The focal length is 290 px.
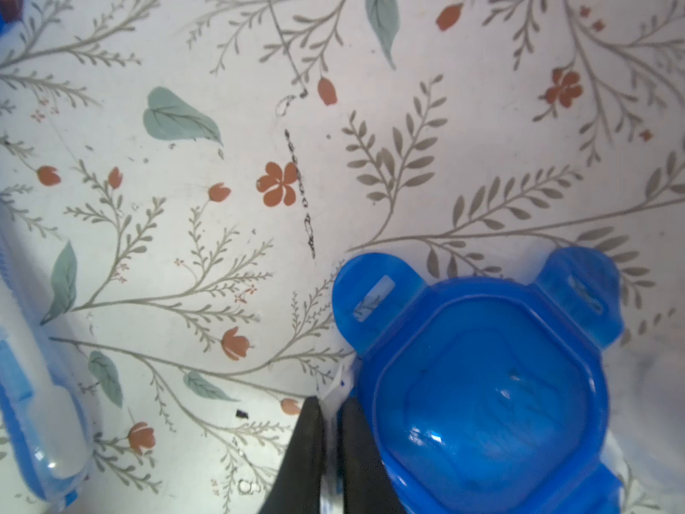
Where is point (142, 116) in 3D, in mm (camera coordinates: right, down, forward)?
(-78, -51, 108)

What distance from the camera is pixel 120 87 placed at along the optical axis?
4.25 inches

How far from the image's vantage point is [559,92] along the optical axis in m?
0.11

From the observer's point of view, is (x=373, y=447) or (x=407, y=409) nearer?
(x=373, y=447)

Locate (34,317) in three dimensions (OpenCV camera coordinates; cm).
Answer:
(-12.2, 2.2, 10.9)

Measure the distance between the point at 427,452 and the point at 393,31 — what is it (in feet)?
0.48

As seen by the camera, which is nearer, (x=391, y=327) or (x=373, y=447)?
(x=373, y=447)

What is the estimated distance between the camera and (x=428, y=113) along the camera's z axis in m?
0.11

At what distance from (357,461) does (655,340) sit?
120 millimetres

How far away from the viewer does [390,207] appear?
0.11 m

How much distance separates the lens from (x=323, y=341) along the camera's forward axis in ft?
0.37

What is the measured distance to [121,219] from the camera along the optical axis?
4.35 inches

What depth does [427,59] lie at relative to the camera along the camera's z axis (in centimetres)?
10.6

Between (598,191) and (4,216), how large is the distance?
23.1 cm

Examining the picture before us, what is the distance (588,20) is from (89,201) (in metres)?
0.20

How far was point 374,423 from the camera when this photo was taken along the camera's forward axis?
10.5 cm

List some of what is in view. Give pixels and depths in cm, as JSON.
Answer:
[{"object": "blue lid", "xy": [485, 379], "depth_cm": 10.8}, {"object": "toothbrush", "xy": [9, 347], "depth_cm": 10.1}]
